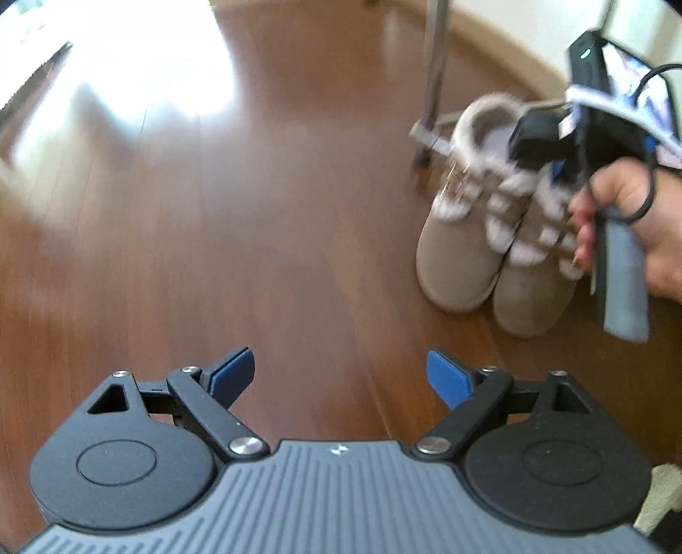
The z-distance from the camera to pixel (261, 334) is 0.34 m.
Looking at pixel (203, 43) and pixel (597, 342), what sits nearer the lens is pixel (597, 342).
In the real scene, pixel (178, 463) and pixel (261, 334) are separated by 0.29 m, point to point.
Pixel (178, 463) is at a depth of 0.05 m.
Measured in 3D, the distance from pixel (203, 43) to pixel (130, 51) is 0.56 m.
From where the picture was taken, pixel (130, 51) is about 0.86 m away.
The z-distance from the camera to pixel (290, 76) is 0.56 m.
